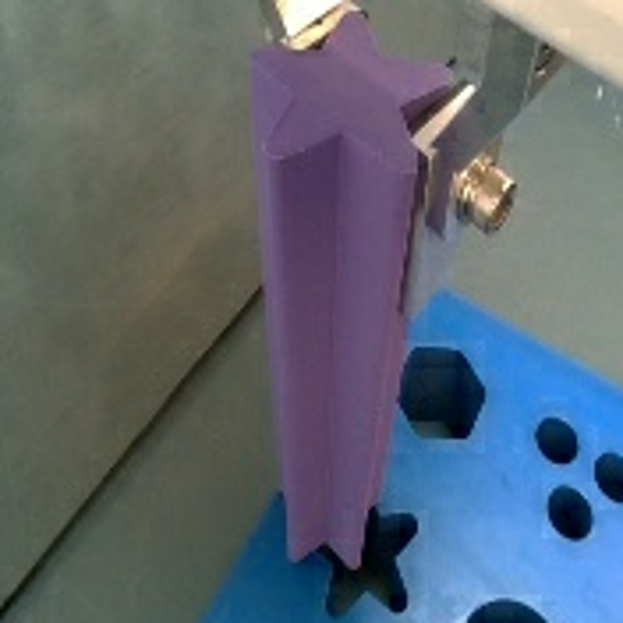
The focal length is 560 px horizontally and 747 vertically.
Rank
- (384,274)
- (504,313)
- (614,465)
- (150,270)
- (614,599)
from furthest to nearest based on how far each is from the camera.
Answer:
(504,313) → (150,270) → (614,465) → (614,599) → (384,274)

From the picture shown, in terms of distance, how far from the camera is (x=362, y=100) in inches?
4.55

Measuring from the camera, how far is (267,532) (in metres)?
0.226

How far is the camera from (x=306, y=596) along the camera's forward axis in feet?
0.695

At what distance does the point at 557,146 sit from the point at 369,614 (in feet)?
1.083

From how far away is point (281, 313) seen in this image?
0.131 m

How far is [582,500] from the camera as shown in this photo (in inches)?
8.89

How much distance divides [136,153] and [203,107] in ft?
0.164

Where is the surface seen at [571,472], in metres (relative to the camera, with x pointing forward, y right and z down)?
(0.231, 0.112, 0.052)

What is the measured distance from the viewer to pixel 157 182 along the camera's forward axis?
1.046ft

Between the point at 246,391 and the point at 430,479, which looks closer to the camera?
the point at 430,479

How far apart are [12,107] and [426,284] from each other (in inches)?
9.28

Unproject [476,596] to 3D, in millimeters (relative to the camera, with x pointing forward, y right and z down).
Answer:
(207, 63, 82)

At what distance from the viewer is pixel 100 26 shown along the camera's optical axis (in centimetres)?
30.2

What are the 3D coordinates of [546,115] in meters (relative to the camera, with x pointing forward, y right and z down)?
(0.445, 0.191, -0.119)

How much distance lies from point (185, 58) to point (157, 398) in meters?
0.150

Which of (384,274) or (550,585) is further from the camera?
(550,585)

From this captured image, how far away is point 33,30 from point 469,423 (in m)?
0.263

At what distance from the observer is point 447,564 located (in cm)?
21.4

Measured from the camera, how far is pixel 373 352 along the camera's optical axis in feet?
0.438

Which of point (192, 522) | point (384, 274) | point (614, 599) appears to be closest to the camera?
point (384, 274)

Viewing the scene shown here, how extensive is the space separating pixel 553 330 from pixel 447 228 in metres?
0.248
